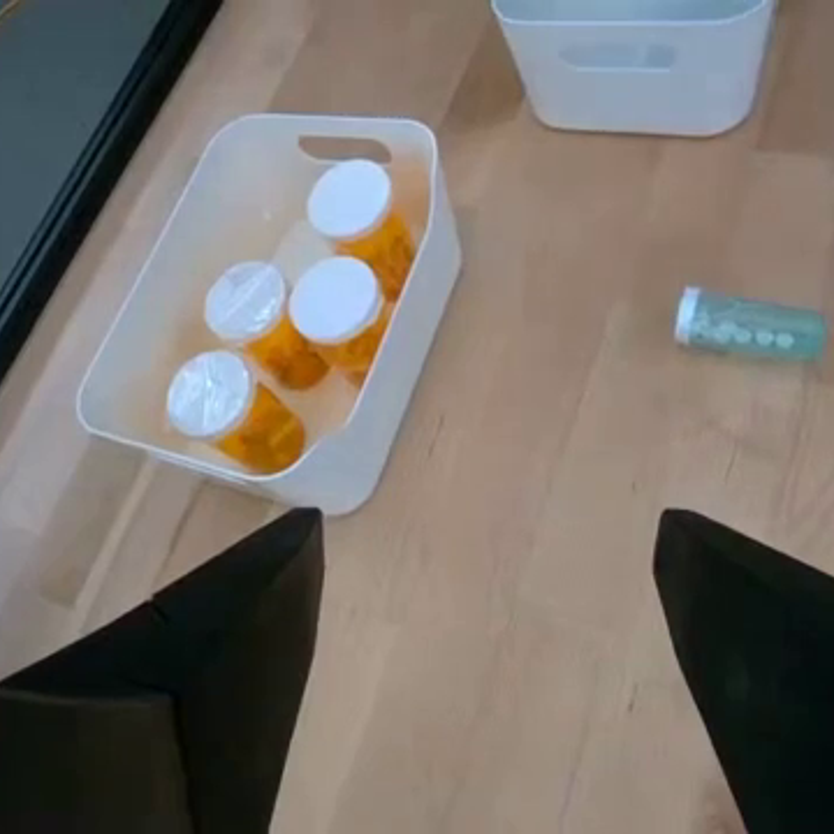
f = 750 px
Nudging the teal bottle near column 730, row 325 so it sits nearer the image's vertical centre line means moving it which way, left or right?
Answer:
Left.
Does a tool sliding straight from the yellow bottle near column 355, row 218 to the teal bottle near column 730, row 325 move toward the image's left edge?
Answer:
No.
